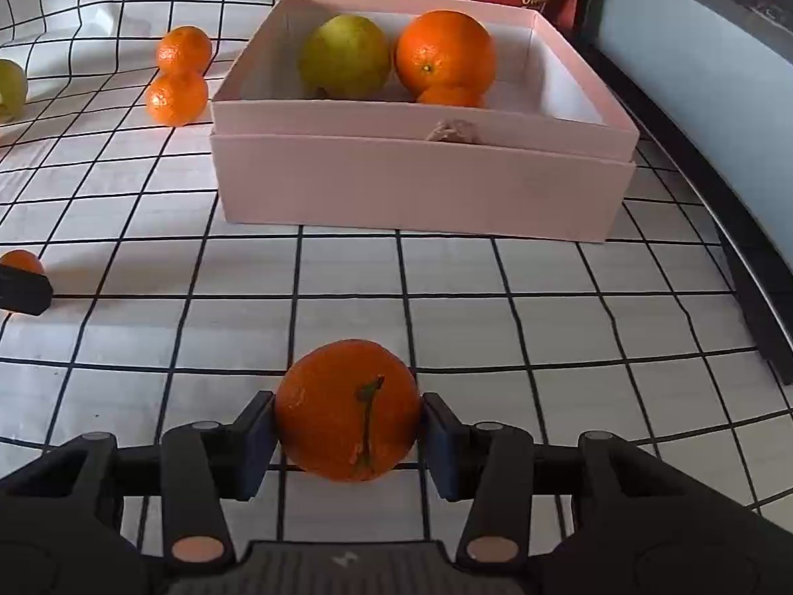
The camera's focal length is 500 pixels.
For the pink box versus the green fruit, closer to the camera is the pink box.
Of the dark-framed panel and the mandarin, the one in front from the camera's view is the mandarin.
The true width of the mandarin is 3.6 cm.
